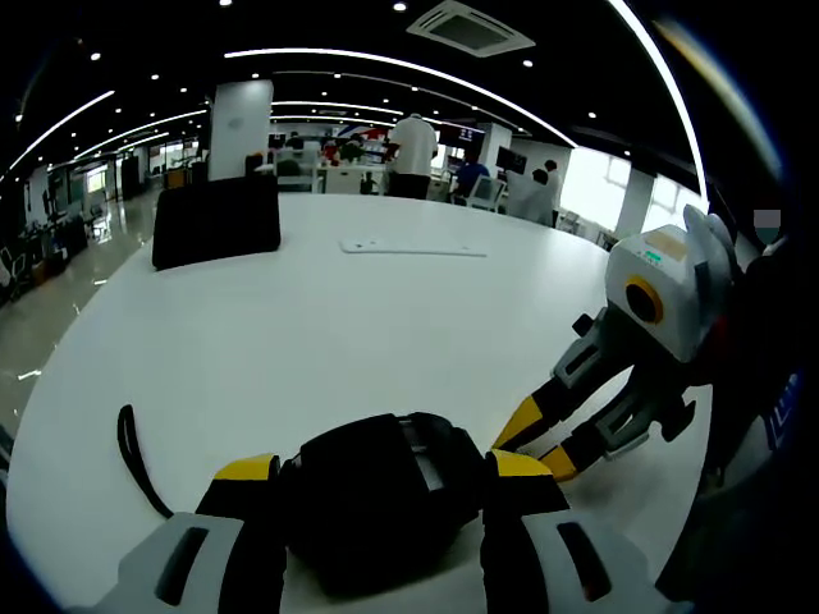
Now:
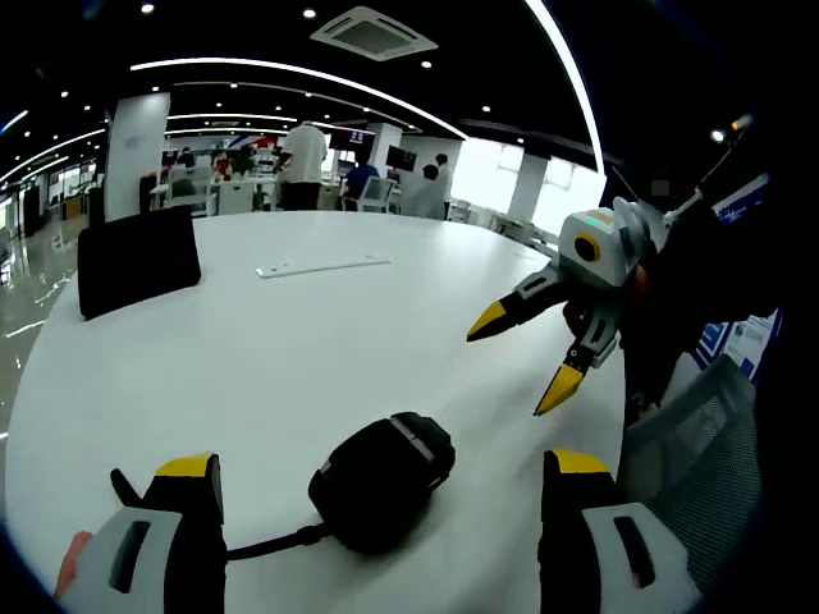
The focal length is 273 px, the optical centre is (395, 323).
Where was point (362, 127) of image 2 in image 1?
[472, 125]
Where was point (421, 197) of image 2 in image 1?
[531, 202]
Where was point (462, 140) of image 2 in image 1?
[571, 147]
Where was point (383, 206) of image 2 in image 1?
[492, 207]
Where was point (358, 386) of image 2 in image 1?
[412, 379]
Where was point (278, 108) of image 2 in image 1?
[385, 100]
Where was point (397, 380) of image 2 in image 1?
[459, 381]
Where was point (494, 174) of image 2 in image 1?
[602, 187]
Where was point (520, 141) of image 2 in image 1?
[627, 154]
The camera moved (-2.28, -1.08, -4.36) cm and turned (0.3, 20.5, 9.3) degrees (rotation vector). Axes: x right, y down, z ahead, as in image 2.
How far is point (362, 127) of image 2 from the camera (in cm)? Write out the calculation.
Same point in image 1: (472, 125)
Lens distortion: too large to triangulate
Depth ≈ 534.5 cm
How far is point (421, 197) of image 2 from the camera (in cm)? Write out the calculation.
Same point in image 1: (531, 202)
Lens distortion: too large to triangulate
Depth ≈ 178.5 cm
